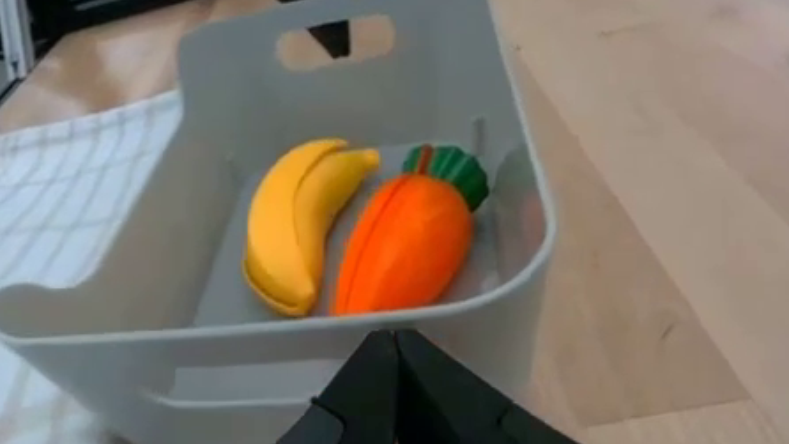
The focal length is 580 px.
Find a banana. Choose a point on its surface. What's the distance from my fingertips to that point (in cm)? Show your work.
Where the fingertips would meet: at (391, 357), depth ≈ 10.9 cm
Banana: at (310, 183), depth ≈ 24.4 cm
Forward = object depth - fingertip depth = 24.4 - 10.9 = 13.5 cm
Right of the fingertips ≈ -2.1 cm
Down from the fingertips ≈ -5.1 cm
Total distance = √(forward² + right² + down²) = √(13.5² + (-2.1)² + (-5.1)²) = 14.6 cm
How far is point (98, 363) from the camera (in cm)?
13.1
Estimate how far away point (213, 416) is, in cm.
14.2
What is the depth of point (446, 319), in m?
0.112
